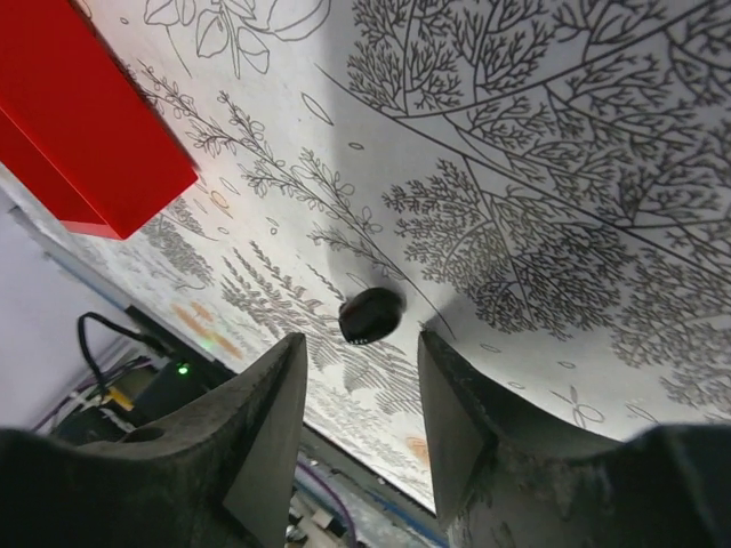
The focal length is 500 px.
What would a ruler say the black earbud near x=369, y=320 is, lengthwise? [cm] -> It measures roughly 1.9 cm.
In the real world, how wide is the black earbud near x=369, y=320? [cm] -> I'd say 1.4 cm.
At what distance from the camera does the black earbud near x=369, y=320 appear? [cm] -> Roughly 14.1 cm.
